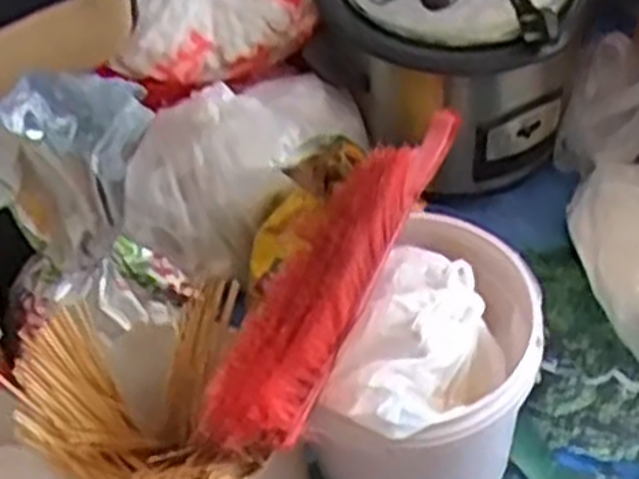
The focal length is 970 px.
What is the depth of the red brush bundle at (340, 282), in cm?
72.7
